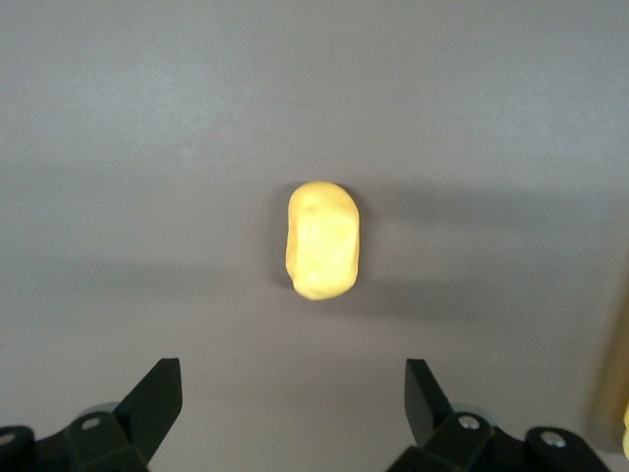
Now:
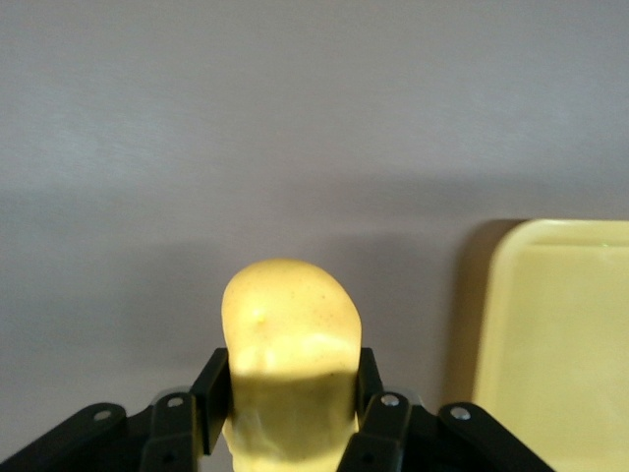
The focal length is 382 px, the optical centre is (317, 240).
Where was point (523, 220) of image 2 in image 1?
out of view
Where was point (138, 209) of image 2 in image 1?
[390, 151]
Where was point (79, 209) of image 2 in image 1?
[340, 146]
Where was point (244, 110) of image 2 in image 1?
[499, 70]
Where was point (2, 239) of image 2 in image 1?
[272, 166]
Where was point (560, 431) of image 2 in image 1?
out of view
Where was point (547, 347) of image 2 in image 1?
out of view
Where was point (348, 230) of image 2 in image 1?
[569, 187]
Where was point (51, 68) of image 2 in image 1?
[341, 21]
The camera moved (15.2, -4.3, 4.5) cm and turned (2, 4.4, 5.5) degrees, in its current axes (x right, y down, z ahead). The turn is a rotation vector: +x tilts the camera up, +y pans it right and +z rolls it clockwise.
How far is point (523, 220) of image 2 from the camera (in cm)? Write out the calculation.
Match in image 1: out of view, so can't triangulate
Depth ≈ 28.2 cm
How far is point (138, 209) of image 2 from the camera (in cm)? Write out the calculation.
Match in image 1: (390, 151)
Lens distortion: small
With the camera's turn undone = (390, 151) rotated by (-2, -4.4, -5.5) degrees = (352, 161)
Disparity in x = 352 - 138 = 214 px
Pixels from centre = 352 - 317 = 35 px
Depth = (focal length * move right - pixels from centre * move ahead) / disparity = (382 * 15.2 - 35 * 4.5) / 214 = (5806.4 - 157.5) / 214 = 5648.9 / 214 = 26.4 cm
